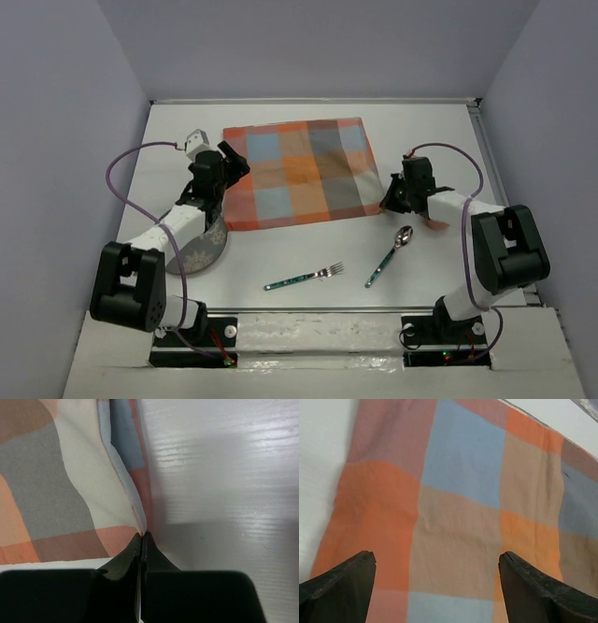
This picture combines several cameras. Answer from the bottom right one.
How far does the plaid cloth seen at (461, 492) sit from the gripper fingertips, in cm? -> From the end effector fingertips to the plaid cloth seen at (461, 492) it is 16.7 cm.
